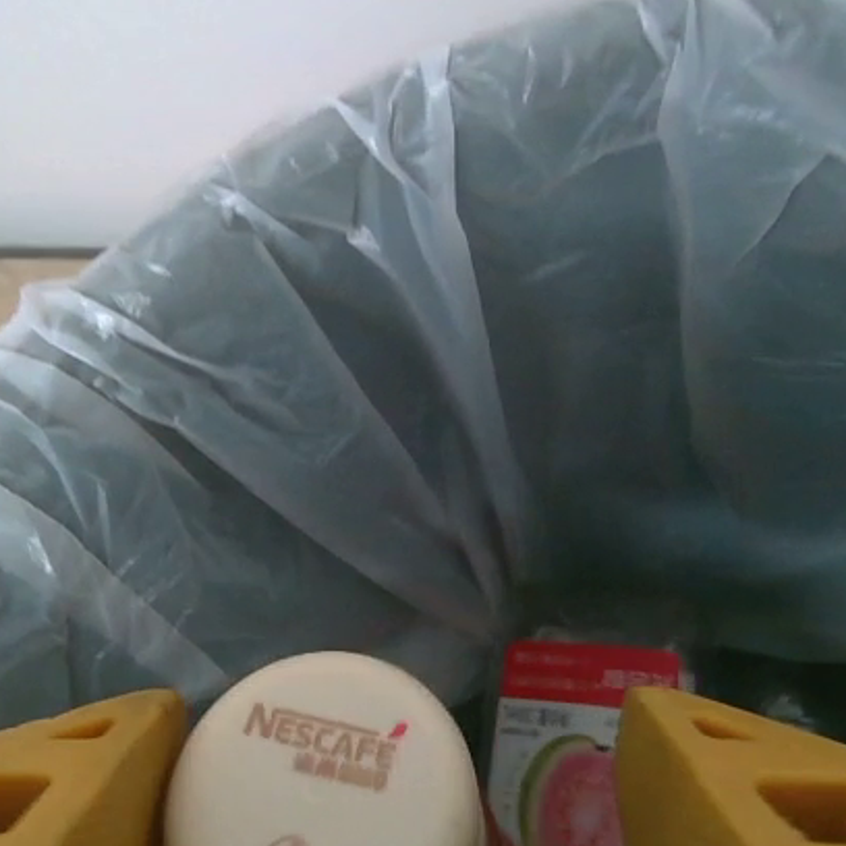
In a horizontally flipped copy of this photo, which side would the white-capped Nescafe bottle seen at (324, 801) be on compared with the guava-label bottle seen at (571, 791), right or left?
A. right B. left
A.
If the gripper moves left in the camera's view, relative to the guava-label bottle seen at (571, 791) is it heading toward it or away from it?
A. toward it B. away from it
B.
